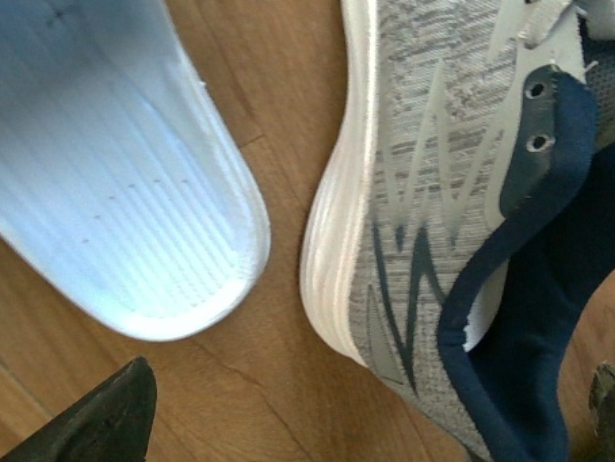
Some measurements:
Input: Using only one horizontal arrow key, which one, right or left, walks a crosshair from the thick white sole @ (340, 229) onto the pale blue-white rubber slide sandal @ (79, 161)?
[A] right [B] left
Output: [B]
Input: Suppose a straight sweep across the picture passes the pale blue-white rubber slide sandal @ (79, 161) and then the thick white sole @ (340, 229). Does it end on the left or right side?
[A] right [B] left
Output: [A]
